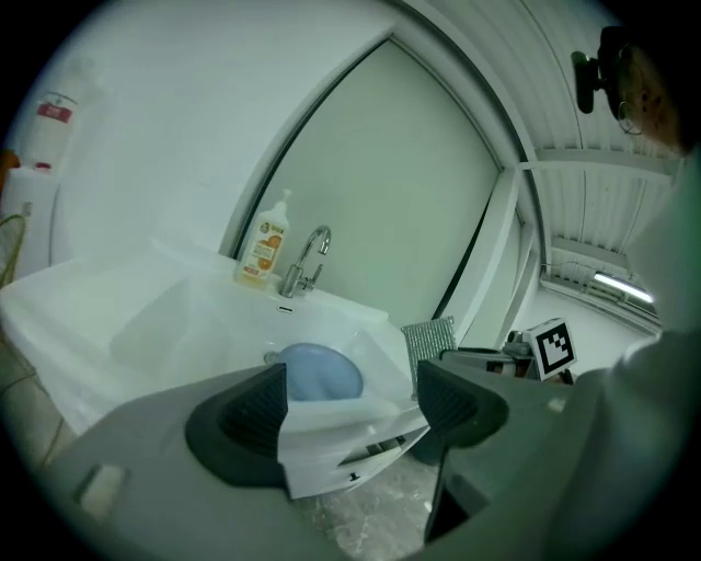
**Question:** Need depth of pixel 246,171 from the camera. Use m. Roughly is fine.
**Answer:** 0.40 m

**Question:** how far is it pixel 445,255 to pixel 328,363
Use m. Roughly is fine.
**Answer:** 1.04 m

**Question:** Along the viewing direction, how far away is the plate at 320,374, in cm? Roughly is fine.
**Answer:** 43 cm

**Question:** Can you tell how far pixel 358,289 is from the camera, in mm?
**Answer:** 864 mm

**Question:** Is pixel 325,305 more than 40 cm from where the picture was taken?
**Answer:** Yes

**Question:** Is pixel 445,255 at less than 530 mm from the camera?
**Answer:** No

